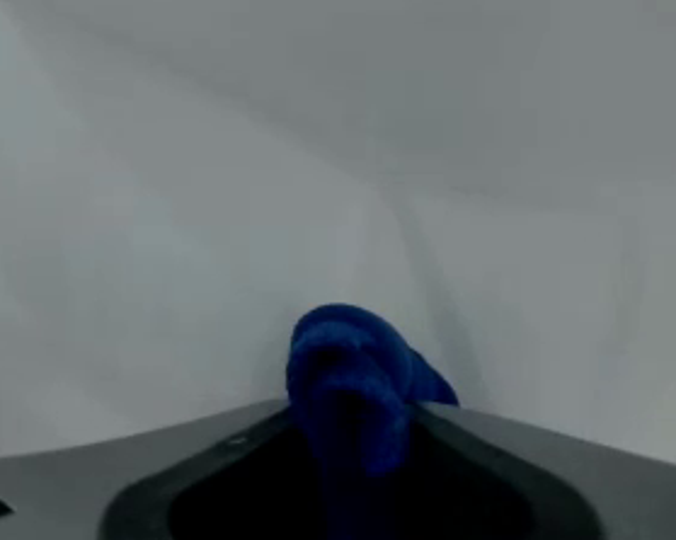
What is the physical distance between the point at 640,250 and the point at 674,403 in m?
0.05

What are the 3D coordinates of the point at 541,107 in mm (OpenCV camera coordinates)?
(71, -56, 108)

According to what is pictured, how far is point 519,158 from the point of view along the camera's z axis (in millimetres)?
115

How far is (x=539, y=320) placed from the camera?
4.52 inches

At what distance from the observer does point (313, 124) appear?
140 millimetres

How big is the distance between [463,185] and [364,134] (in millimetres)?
45

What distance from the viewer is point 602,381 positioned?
0.336 feet

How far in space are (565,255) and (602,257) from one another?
12mm

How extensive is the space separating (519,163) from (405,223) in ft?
0.16

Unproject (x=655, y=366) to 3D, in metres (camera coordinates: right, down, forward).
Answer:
(0.100, 0.034, 0.093)

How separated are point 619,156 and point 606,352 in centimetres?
6.6

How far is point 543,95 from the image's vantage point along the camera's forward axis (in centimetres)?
10.7

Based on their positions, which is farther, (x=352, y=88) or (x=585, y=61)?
(x=352, y=88)

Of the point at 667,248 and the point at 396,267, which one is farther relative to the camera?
the point at 396,267

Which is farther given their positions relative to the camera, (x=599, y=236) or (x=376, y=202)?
(x=376, y=202)

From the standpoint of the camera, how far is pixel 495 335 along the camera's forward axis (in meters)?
0.12

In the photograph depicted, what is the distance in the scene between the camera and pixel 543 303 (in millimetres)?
114

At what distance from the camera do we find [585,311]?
0.348ft

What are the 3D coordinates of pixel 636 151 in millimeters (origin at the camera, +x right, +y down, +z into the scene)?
(100, -37, 96)

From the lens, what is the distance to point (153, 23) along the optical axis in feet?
0.43

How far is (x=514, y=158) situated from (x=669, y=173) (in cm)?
5.4
